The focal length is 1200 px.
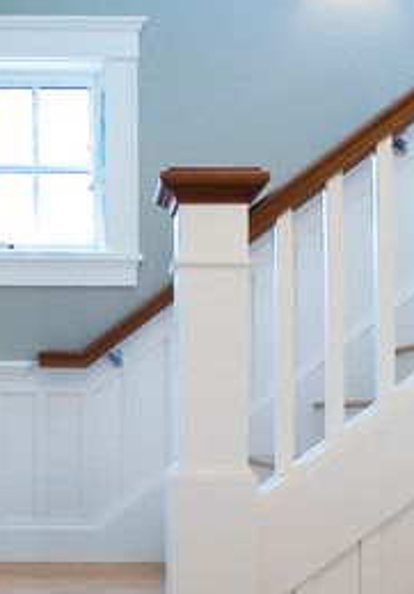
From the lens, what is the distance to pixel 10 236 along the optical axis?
404cm

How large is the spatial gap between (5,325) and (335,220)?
1619mm

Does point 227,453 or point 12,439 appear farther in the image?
point 12,439

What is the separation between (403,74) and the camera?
4.01m

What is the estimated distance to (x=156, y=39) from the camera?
4015 mm

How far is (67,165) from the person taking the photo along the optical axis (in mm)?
4067

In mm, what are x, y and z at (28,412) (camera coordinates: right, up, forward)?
(-571, -370, 3833)

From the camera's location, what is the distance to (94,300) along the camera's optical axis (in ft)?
12.8

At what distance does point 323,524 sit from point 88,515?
1.45m

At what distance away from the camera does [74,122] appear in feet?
13.4

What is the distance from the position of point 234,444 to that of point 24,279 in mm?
1647

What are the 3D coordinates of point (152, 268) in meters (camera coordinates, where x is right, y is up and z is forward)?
(-0.18, 0.09, 3.94)

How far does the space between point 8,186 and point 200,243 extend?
1.76m

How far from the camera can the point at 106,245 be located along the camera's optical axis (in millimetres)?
3939

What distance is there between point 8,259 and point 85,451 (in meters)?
0.67

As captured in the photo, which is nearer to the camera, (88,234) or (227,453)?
(227,453)

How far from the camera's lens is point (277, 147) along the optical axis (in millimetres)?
3981

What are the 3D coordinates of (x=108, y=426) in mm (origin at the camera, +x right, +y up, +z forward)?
(-315, -413, 3821)

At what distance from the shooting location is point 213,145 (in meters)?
3.99

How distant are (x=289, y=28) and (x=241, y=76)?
0.22m

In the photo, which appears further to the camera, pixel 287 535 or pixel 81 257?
pixel 81 257
